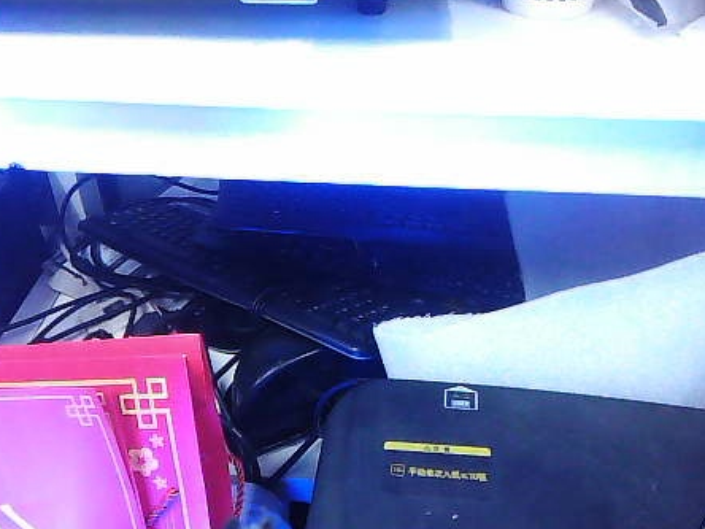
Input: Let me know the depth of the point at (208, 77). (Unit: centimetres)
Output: Approximately 38 cm.
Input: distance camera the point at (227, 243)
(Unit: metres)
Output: Estimated at 0.78 m.
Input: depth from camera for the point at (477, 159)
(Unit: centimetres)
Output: Maybe 42 cm.
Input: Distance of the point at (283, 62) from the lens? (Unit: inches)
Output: That's 15 in.
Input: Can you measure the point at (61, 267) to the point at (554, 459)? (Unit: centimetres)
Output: Straight line: 65 cm.
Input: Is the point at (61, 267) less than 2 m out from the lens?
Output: Yes
